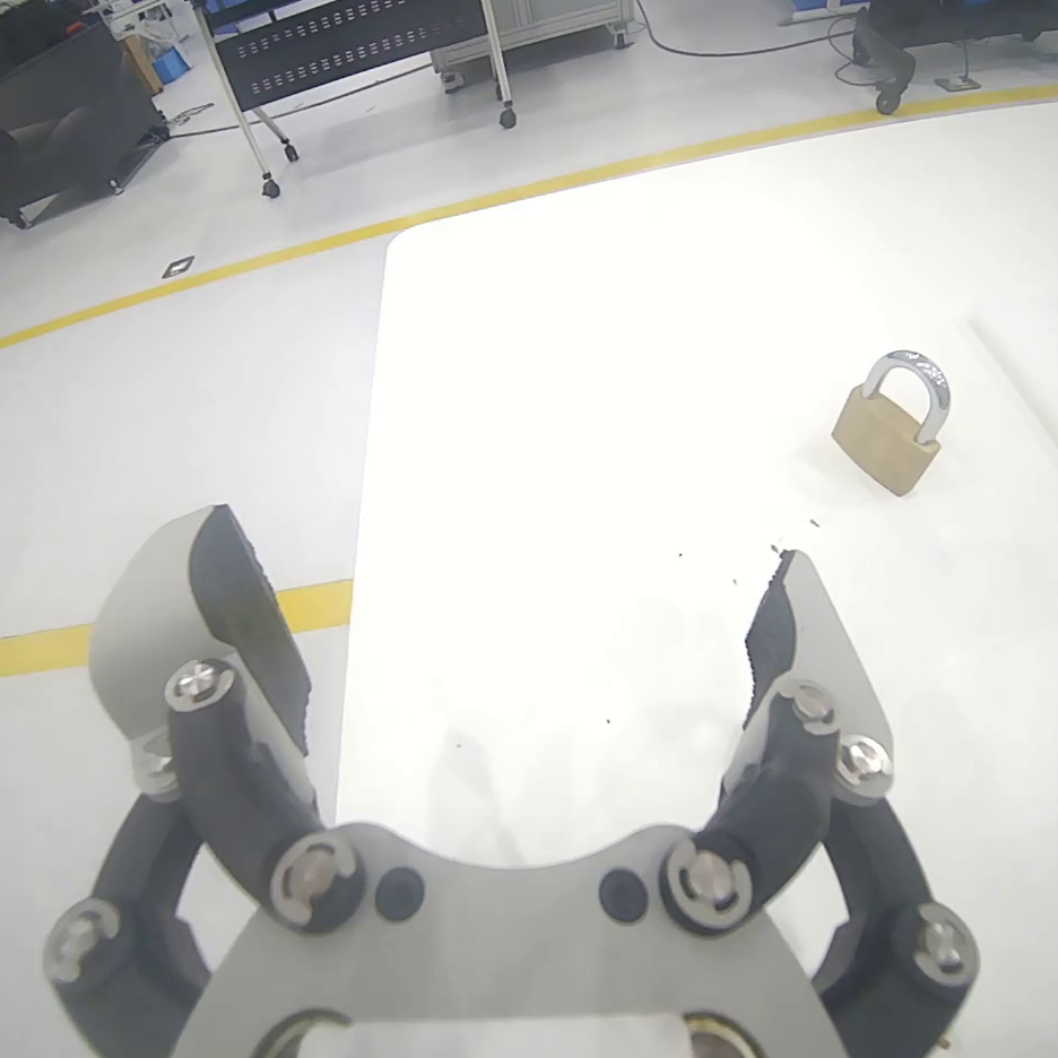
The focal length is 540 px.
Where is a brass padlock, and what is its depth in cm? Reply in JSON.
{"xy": [879, 435], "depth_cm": 23.9}
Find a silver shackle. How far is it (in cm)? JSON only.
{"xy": [919, 364], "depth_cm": 20.7}
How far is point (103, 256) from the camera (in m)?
2.43
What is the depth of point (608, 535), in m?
0.27
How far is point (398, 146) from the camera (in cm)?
241.2
